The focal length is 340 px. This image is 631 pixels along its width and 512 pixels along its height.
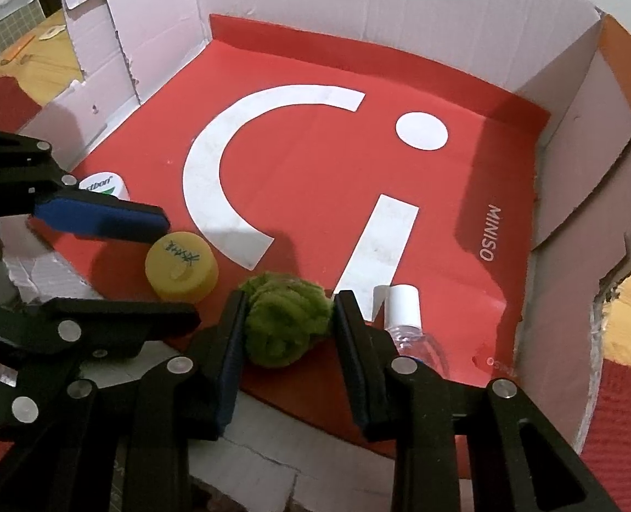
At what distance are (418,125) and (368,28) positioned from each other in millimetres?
70

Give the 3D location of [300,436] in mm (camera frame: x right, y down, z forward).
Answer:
(-4, 61, 102)

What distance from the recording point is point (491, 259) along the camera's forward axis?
148 millimetres

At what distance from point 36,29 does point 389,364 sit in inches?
26.42

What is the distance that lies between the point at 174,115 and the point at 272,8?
10.3 cm

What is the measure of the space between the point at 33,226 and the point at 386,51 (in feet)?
0.785

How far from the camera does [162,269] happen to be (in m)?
0.126

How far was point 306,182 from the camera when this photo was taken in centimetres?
16.9

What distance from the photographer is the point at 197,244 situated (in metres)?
0.133

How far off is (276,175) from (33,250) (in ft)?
0.437

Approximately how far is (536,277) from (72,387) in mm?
185

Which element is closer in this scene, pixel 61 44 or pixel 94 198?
pixel 94 198

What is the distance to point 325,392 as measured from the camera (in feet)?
0.390

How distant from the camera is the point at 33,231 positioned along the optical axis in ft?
0.454

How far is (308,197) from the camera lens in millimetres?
164

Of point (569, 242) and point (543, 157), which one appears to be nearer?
point (569, 242)

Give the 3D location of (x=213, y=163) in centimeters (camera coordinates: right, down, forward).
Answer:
(-5.5, -5.0, 17.3)

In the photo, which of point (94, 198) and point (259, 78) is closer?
point (94, 198)

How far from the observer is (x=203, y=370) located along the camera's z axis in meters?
0.079

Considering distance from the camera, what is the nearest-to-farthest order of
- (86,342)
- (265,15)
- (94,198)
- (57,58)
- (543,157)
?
(86,342)
(94,198)
(543,157)
(265,15)
(57,58)

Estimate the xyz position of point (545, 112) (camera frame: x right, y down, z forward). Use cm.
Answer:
(14.5, -8.3, 16.1)

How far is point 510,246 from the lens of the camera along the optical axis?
151 millimetres

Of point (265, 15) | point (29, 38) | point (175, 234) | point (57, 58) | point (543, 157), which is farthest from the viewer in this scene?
point (29, 38)
